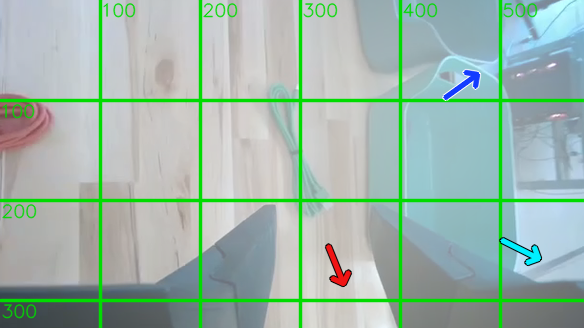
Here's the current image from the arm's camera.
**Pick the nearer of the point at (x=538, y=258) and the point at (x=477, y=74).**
The point at (x=477, y=74) is closer.

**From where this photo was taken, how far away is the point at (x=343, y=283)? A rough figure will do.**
About 401 millimeters from the camera.

